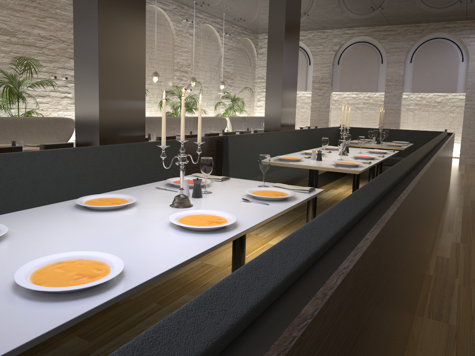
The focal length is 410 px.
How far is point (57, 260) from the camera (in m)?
1.280
